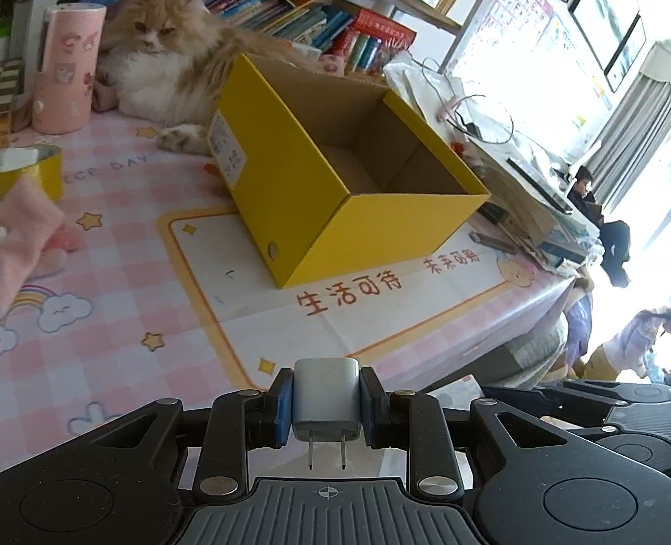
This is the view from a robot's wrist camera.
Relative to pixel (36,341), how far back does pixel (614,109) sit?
2367mm.
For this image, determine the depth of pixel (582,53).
1660mm or so.
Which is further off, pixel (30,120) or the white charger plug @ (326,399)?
Pixel (30,120), it's more distant.
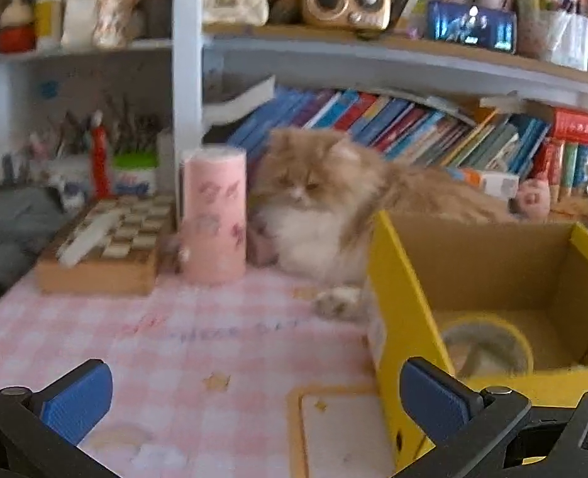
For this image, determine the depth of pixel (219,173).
538mm or so.
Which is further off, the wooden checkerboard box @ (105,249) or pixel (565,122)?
Pixel (565,122), it's more distant.
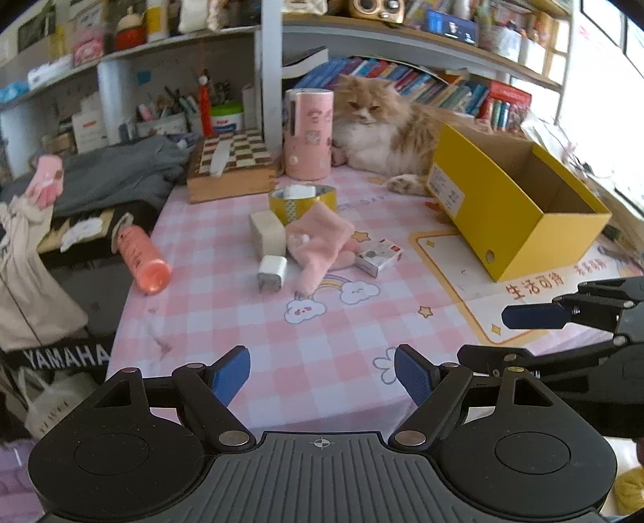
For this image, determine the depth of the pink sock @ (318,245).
331mm or so.
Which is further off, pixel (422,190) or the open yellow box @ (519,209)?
Pixel (422,190), it's more distant.
